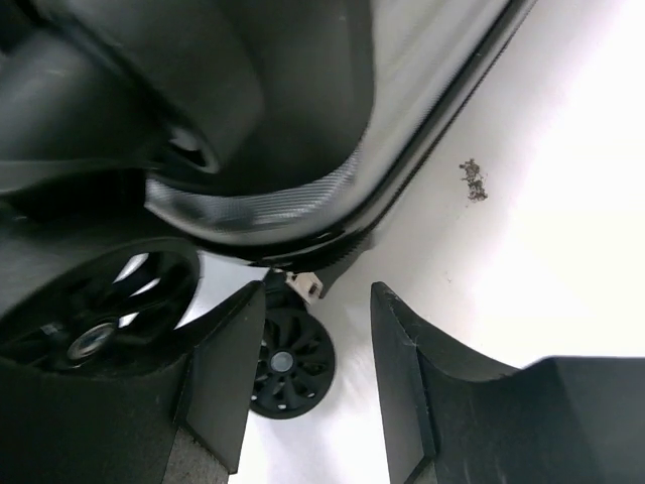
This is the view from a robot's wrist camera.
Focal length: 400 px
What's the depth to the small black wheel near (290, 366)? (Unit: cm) 21.0 cm.
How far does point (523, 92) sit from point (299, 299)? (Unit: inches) 8.8 in.
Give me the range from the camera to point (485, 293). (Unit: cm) 24.4 cm.
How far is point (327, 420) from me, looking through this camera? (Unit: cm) 22.6 cm.
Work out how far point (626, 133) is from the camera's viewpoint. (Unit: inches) 10.7 in.
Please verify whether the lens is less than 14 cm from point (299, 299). No.
